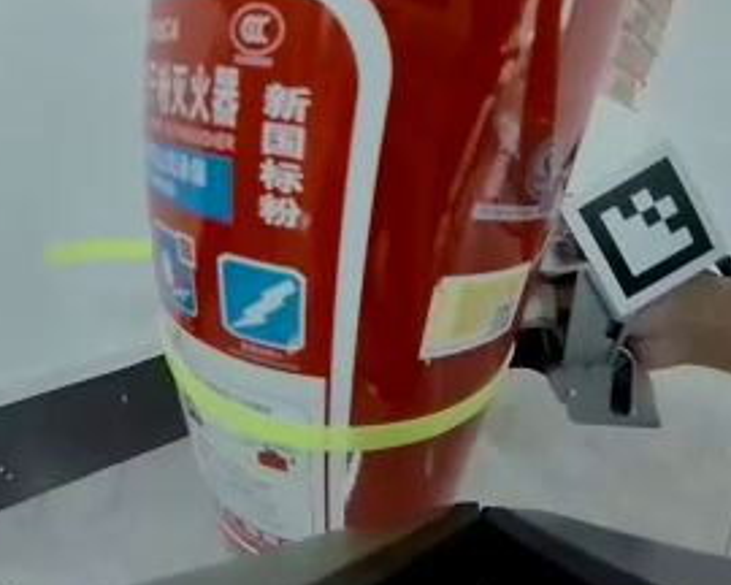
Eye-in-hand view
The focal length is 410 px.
What depth would a depth sensor at the camera report for the spot at pixel [431, 442]? Answer in a sentence.
The estimated depth of the spot at pixel [431, 442] from the camera is 11.8 cm.

Say whether the spot at pixel [261, 377] is located less than 4 cm from the camera that shot this. Yes or no?
No.

Which is at less depth: the spot at pixel [307, 301] or the spot at pixel [353, 12]? Answer in a sentence.
For the spot at pixel [307, 301] versus the spot at pixel [353, 12], closer to the camera is the spot at pixel [353, 12].

Please report the distance between the lens and the spot at pixel [353, 115]. Answer in a sentence.
Relative to the camera, the spot at pixel [353, 115] sits at a depth of 7.0 cm.

which is deeper the spot at pixel [559, 491] or the spot at pixel [374, 415]
Answer in a sentence.
In this photo, of the spot at pixel [559, 491] and the spot at pixel [374, 415], the more distant one is the spot at pixel [559, 491].

How much distance lies between the spot at pixel [374, 415] and the spot at pixel [353, 115], point to point? Answer in a sentence.
Going straight from the spot at pixel [374, 415] to the spot at pixel [353, 115] covers 7.3 cm.

